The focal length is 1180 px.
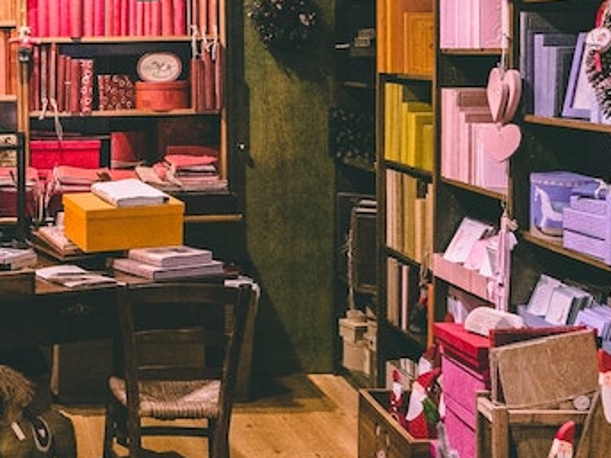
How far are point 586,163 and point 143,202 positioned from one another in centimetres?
141

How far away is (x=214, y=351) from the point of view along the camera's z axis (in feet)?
18.3

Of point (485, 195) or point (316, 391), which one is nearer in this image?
point (485, 195)

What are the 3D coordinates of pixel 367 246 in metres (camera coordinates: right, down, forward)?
(0.26, 0.07, 5.50)

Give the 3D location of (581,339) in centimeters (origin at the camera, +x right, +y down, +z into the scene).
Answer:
(67, 27, 327)

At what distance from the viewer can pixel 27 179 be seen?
207 inches

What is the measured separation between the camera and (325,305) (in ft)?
19.6

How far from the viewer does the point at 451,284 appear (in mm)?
4576

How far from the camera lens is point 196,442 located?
16.0ft

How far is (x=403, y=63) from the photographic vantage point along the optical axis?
491cm

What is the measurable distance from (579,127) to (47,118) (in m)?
2.71

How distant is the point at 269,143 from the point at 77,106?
964 mm

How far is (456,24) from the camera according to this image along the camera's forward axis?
172 inches

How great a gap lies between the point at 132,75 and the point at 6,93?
0.66 meters

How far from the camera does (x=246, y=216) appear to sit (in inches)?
229

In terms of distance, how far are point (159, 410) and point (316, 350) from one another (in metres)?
2.32

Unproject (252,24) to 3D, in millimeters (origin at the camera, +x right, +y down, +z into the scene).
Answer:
(-256, -980, 5683)

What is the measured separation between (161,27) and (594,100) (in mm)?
2439

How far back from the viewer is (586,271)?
4003 mm
